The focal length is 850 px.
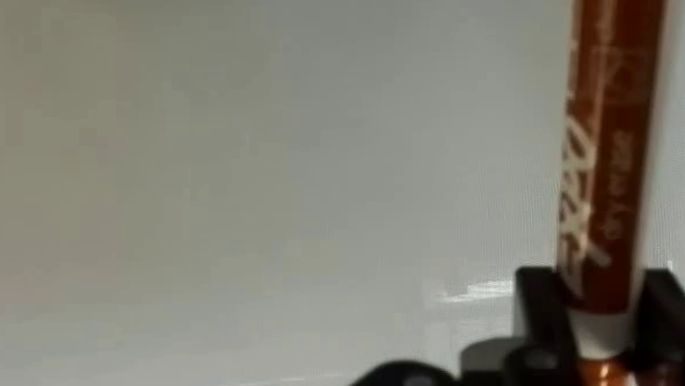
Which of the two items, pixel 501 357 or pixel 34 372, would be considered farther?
pixel 34 372

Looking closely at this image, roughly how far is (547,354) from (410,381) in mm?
23

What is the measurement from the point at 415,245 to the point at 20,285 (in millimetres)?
421

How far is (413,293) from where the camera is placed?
873mm

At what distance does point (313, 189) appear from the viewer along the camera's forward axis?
90.7 centimetres

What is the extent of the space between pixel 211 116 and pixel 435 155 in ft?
0.80

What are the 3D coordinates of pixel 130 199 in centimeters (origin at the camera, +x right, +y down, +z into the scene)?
(-22.3, 0.9, 93.9)

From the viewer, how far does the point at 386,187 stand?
0.90 metres

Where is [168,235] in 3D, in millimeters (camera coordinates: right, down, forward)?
(-181, 46, 923)

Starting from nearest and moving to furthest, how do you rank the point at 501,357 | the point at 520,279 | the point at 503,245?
1. the point at 501,357
2. the point at 520,279
3. the point at 503,245

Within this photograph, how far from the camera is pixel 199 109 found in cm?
94.2

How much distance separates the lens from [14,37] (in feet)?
3.24

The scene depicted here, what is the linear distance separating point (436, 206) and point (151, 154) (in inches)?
12.27

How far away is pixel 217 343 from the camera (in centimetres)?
89.6

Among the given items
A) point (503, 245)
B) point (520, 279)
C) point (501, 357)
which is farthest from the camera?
point (503, 245)

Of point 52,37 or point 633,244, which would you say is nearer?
point 633,244

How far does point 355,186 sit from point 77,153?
0.30 metres

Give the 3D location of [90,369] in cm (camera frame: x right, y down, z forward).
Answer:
(-25.9, 18.5, 91.4)

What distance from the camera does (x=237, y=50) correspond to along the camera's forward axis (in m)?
0.94

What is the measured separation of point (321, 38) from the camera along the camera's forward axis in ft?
3.06

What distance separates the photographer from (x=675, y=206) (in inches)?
33.26

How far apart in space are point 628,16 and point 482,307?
2.473 feet
